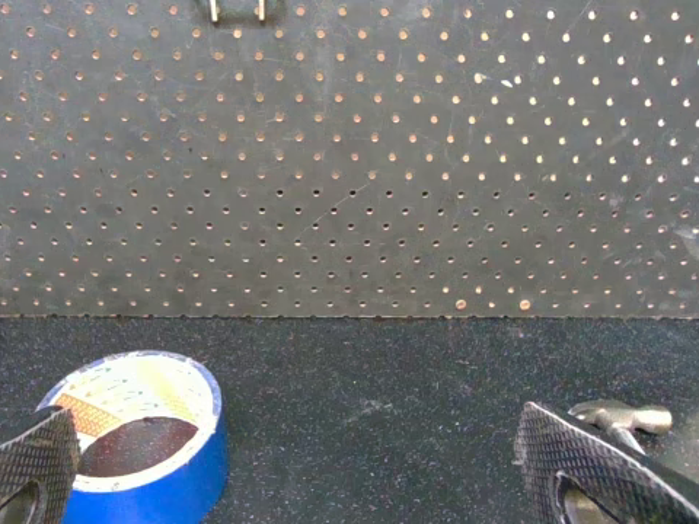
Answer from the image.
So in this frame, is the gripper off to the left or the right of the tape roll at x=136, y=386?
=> Right.
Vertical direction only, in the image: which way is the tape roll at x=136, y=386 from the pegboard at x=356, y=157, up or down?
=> Down.
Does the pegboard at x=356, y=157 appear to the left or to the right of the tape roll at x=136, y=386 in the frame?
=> Right.
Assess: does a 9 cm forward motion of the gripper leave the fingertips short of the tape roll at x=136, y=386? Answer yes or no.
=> Yes.
